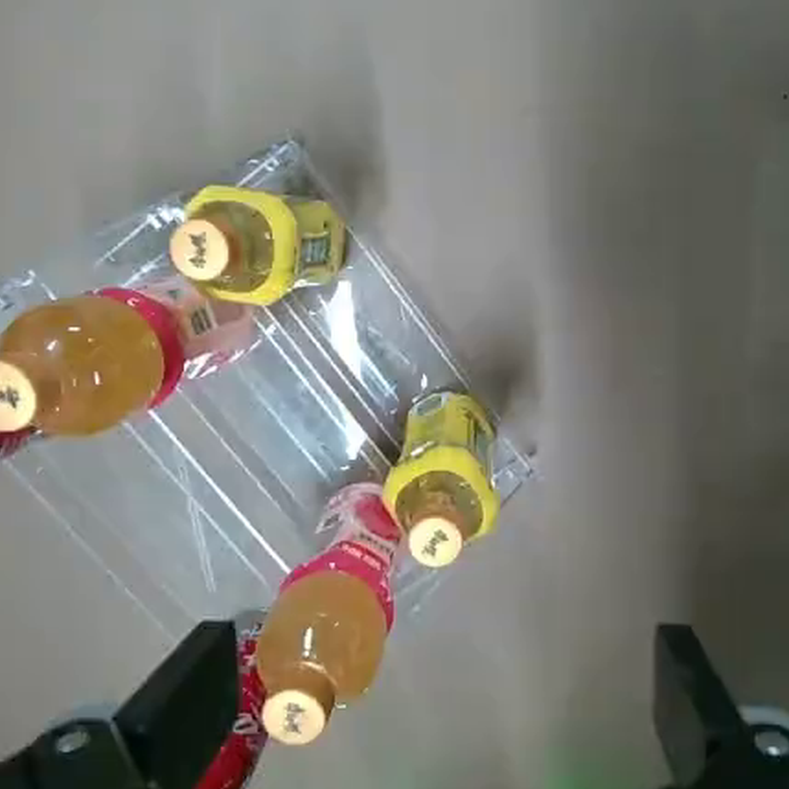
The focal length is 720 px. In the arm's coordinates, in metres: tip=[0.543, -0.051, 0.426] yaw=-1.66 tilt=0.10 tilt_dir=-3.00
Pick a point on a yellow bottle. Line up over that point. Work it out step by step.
Yellow bottle: pixel (251, 245)
Where the gripper would land: (474, 348)
Offset right in the picture ≈ -0.110 m
Offset up in the picture ≈ 0.083 m
Picture right, in the arm's axes = (cos(yaw), sin(yaw)) = (cos(-1.66), sin(-1.66)) = (-0.089, -0.996)
Picture up, in the arm's axes = (-sin(yaw), cos(yaw)) = (0.996, -0.089)
Move = offset right × picture right + offset up × picture up = -0.110 × (-0.089, -0.996) + 0.083 × (0.996, -0.089) = (0.092, 0.102) m
Target = tip + move = (0.543, -0.051) + (0.092, 0.102) = (0.635, 0.051) m
Distance to move = √(0.092² + 0.102²) = 0.137 m
Lined up to begin with (within 0.02 m)? 0.137 ≥ 0.02, so no
